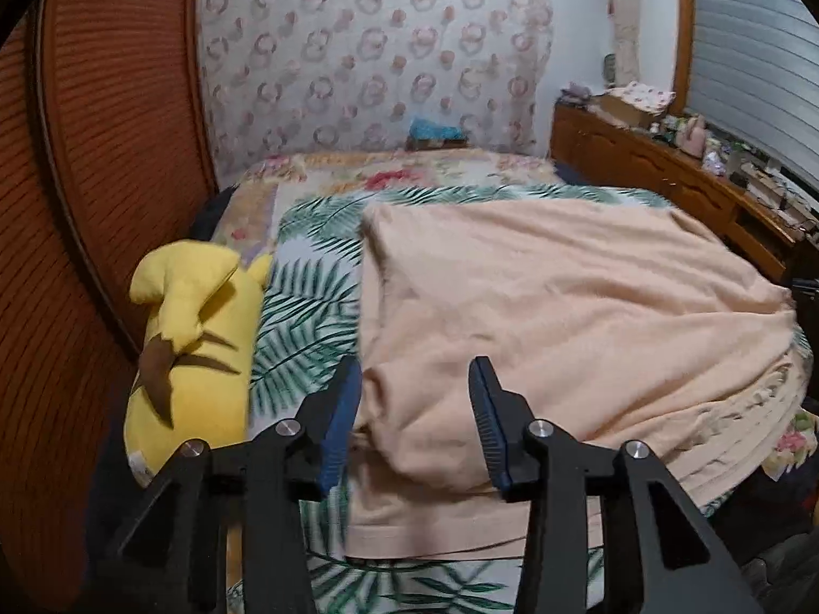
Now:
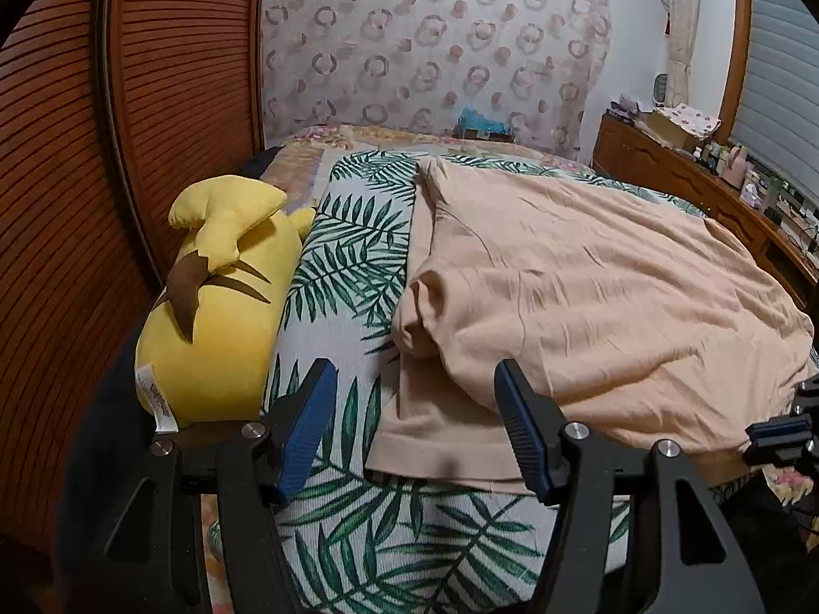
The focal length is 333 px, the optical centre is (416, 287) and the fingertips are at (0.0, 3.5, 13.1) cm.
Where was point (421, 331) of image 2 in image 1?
[371, 429]
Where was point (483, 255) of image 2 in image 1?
[432, 322]
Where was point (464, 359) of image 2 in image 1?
[414, 454]
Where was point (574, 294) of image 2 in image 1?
[533, 348]
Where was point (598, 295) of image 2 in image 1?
[559, 341]
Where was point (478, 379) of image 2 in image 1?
[431, 470]
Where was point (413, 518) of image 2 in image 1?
[393, 590]
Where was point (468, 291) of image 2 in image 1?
[410, 383]
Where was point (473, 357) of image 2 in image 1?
[423, 450]
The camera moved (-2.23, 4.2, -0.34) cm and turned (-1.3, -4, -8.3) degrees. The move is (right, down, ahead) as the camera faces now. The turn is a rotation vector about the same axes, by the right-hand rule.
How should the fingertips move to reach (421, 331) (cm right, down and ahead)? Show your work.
Match in image 1: (371, 429)
Lens distortion: too large to triangulate
Depth: about 15.8 cm
Right of the camera = (x - centre x) * depth / focal length = (421 - 416) * 15.8 / 333 = 0.2 cm
Down from the camera = (y - centre y) * depth / focal length = (331 - 287) * 15.8 / 333 = 2.1 cm
Offset = (right, down, depth) - fingertips = (0.2, 2.1, 15.8) - (0.0, 3.5, 13.1) = (0.2, -1.4, 2.7) cm
Between the fingers? no
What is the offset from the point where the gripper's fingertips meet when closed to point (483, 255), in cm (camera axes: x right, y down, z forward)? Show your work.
Match in image 1: (432, 322)
Lens distortion: small
With the camera's turn undone = (432, 322) rotated by (1.3, 4, 8.3) degrees = (451, 318)
Disparity in y = 318 - 255 = 63 px
Pixels from centre = 318 - 287 = 31 px
Depth = (focal length * move down - pixels from centre * move ahead) / disparity = (333 * 4.2 - 31 * (-0.34)) / 63 = (1398.6 - (-10.54)) / 63 = 1409.14 / 63 = 22.4 cm
Right of the camera = (x - centre x) * depth / focal length = (483 - 416) * 22.4 / 333 = 4.5 cm
Down from the camera = (y - centre y) * depth / focal length = (255 - 287) * 22.4 / 333 = -2.2 cm
Offset = (right, down, depth) - fingertips = (4.5, -2.2, 22.4) - (0.0, 3.5, 13.1) = (4.5, -5.7, 9.3) cm
Between the fingers? no
